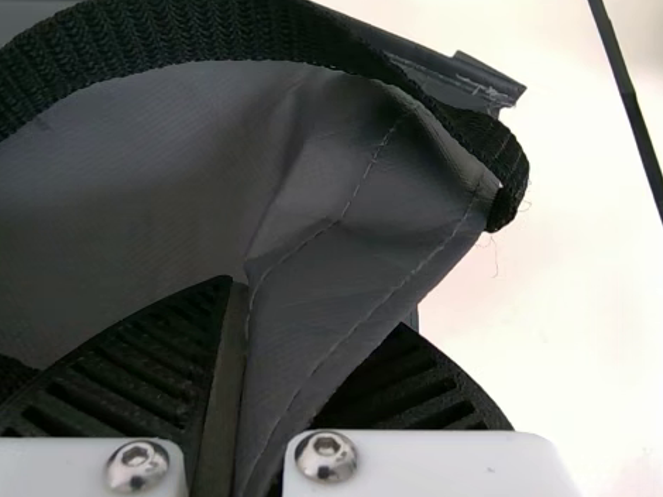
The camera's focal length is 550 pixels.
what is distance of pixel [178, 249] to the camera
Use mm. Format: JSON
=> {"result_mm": 246}
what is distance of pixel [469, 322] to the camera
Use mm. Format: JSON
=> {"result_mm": 403}
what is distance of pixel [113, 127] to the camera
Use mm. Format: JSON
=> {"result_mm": 241}
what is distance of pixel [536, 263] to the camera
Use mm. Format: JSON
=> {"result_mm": 433}
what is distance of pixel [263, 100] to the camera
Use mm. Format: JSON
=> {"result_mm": 297}
